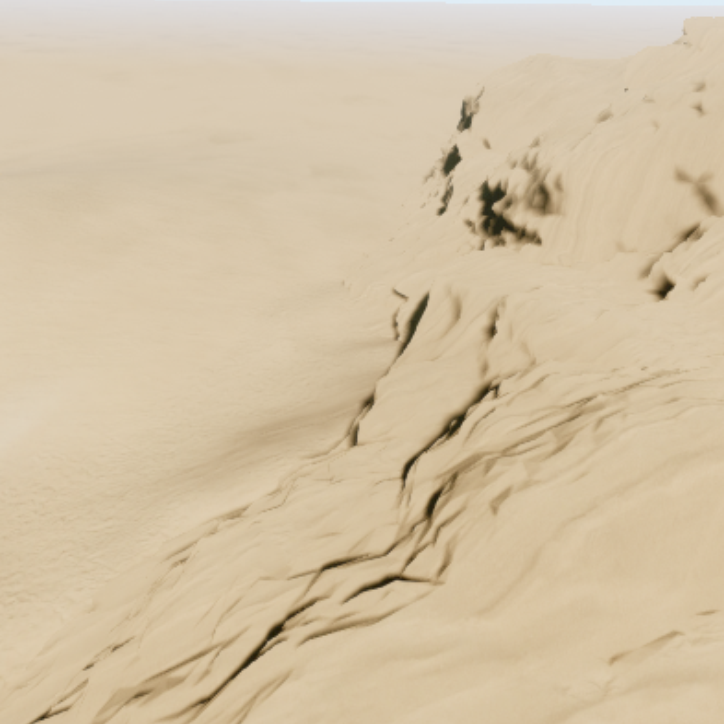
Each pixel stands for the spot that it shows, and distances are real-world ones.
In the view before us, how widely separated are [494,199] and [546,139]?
556 centimetres

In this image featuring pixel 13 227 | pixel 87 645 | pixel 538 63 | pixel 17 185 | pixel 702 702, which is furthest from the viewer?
pixel 538 63

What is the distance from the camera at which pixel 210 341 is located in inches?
1465

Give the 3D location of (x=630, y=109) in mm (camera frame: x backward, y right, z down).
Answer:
(-28129, 13429, -12665)

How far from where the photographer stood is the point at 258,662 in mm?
13681

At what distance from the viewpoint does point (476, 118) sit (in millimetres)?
54131

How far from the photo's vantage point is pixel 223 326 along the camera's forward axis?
38408mm

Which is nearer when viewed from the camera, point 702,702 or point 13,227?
point 702,702

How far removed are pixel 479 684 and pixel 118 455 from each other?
891 inches

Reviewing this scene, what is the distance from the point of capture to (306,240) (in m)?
50.4

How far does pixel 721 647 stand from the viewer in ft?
41.6

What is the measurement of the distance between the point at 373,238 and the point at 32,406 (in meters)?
32.5

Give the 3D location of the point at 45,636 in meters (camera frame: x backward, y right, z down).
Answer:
(-22.65, -11.46, 9.74)

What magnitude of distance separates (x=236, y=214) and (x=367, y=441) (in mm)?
34406

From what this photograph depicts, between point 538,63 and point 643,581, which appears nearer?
point 643,581

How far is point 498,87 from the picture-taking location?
53.9 metres

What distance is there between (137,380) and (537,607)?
1044 inches

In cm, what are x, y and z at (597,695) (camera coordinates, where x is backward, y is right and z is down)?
(-1237, 459, 639)

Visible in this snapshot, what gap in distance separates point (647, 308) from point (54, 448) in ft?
90.3

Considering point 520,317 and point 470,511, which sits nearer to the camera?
point 470,511

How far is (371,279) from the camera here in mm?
42745

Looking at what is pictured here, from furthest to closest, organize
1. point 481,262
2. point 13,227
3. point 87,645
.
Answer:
point 13,227 > point 481,262 > point 87,645

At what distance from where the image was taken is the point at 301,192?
60823mm
